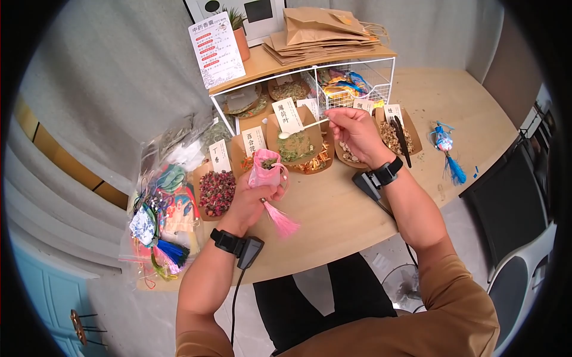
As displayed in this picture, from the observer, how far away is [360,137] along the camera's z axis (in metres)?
0.298

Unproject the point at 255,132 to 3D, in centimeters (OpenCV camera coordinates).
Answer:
(-7.4, -12.1, 47.7)

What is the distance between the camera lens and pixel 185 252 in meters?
0.357

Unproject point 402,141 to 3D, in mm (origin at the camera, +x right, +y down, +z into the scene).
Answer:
(302, -91, 388)

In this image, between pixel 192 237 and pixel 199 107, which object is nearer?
pixel 192 237

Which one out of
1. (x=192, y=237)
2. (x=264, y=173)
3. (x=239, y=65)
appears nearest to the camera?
(x=264, y=173)

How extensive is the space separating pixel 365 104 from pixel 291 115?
0.670ft

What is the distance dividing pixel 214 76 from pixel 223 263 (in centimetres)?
39.9

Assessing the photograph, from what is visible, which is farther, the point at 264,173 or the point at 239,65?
the point at 239,65

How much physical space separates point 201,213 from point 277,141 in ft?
0.826

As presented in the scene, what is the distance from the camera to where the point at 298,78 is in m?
0.566

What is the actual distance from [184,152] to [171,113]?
0.192m

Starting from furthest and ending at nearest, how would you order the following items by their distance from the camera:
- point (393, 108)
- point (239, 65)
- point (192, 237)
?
point (393, 108) → point (192, 237) → point (239, 65)

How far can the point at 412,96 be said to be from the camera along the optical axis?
19.78 inches

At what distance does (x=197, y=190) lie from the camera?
426mm

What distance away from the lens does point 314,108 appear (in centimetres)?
46.0

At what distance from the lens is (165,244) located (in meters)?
0.346

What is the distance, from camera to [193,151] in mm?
514

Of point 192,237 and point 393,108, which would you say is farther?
point 393,108

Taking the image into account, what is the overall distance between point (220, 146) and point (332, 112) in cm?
29.3

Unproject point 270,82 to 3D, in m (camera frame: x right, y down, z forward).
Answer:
(-0.045, -0.332, 0.576)

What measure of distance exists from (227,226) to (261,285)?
0.337 meters

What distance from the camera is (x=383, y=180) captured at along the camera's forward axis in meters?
0.308
